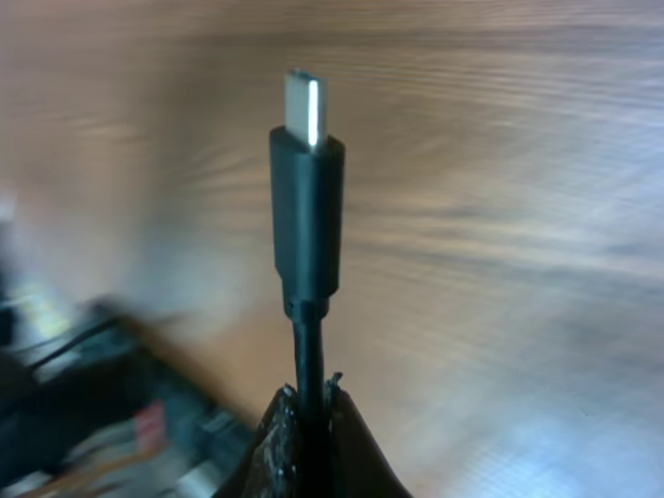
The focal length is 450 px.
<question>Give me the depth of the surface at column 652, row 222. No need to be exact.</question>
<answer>About 19 centimeters.</answer>
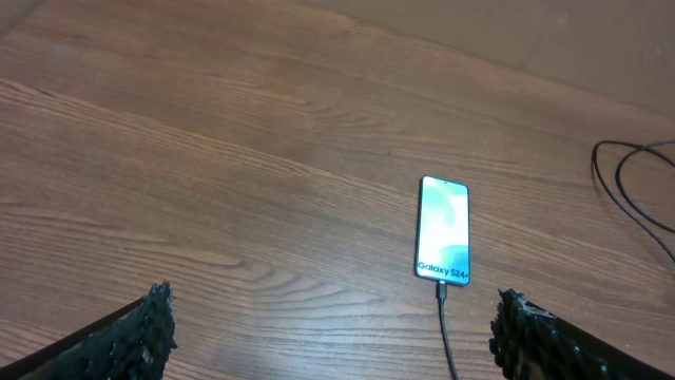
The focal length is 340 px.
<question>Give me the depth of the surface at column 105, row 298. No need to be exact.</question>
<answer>About 38 centimeters.</answer>
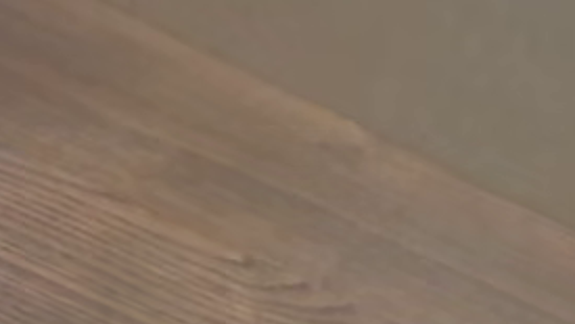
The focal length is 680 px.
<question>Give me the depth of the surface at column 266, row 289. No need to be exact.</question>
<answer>About 38 centimeters.</answer>
